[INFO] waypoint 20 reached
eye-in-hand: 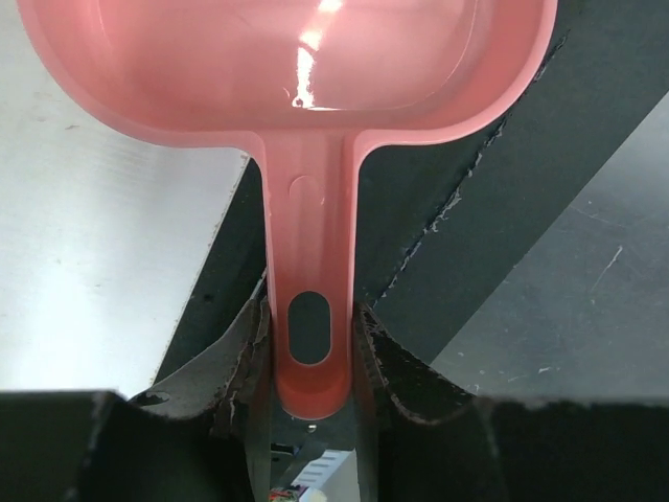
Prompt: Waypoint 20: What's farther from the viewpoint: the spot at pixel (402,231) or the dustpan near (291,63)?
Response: spot at pixel (402,231)

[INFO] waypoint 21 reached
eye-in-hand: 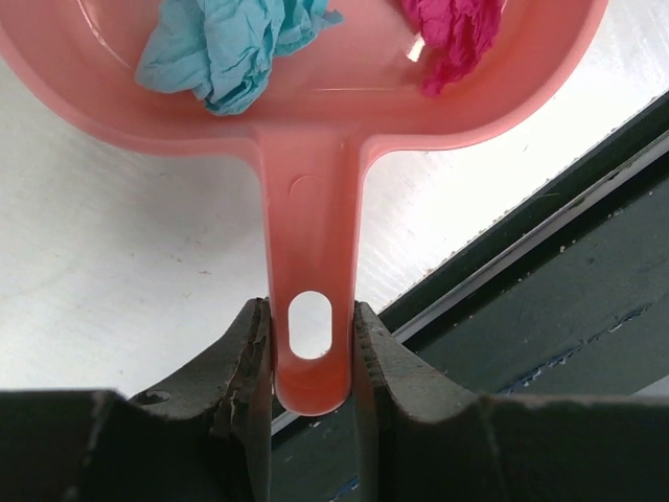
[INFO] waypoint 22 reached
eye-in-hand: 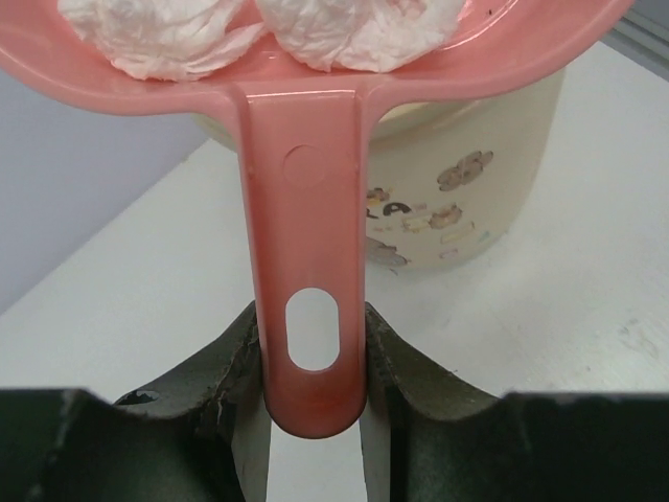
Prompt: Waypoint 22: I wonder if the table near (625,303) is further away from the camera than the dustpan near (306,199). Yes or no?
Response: yes

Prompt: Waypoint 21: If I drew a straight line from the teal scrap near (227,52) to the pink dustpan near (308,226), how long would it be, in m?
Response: 0.049

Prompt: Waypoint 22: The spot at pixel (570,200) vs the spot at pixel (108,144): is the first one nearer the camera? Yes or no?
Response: yes

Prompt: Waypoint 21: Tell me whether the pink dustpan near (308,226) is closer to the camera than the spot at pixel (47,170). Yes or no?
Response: yes

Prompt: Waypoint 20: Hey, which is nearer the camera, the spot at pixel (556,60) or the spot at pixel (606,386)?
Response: spot at pixel (556,60)

